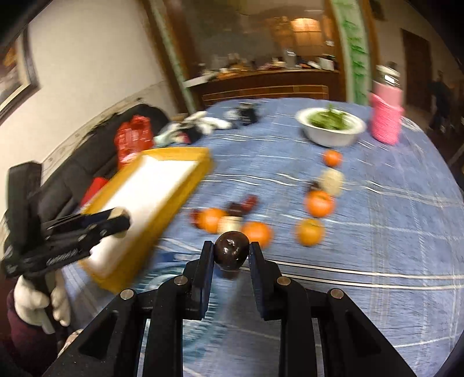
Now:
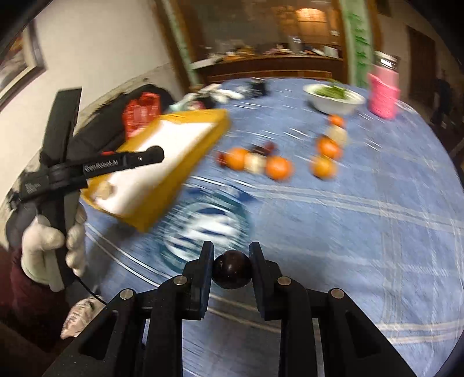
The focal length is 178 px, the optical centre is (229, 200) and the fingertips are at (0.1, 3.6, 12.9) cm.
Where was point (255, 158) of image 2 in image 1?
[231, 220]
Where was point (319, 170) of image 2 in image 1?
[304, 240]
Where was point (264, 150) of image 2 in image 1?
[242, 207]
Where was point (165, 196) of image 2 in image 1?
[138, 258]
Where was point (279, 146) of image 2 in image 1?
[262, 199]
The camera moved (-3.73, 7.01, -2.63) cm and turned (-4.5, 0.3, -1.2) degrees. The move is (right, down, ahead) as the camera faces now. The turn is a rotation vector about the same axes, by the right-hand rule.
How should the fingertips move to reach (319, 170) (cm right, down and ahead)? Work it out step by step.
In image 1: (304, 240)
Lens distortion: too large to triangulate
Depth ≈ 21.1 cm
Right of the camera ≈ 11.9 cm
Down from the camera ≈ -3.8 cm
From the fingertips = (right, down, depth) − fingertips = (11.9, -3.8, 21.1) − (0.1, 3.6, 12.9) = (11.8, -7.4, 8.2) cm
Between the fingers? no
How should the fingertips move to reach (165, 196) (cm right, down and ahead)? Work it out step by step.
In image 1: (138, 258)
Lens distortion: too large to triangulate
Depth ≈ 25.7 cm
Right of the camera ≈ -9.7 cm
Down from the camera ≈ -0.5 cm
From the fingertips = (right, down, depth) − fingertips = (-9.7, -0.5, 25.7) − (0.1, 3.6, 12.9) = (-9.8, -4.1, 12.8) cm
Between the fingers? no
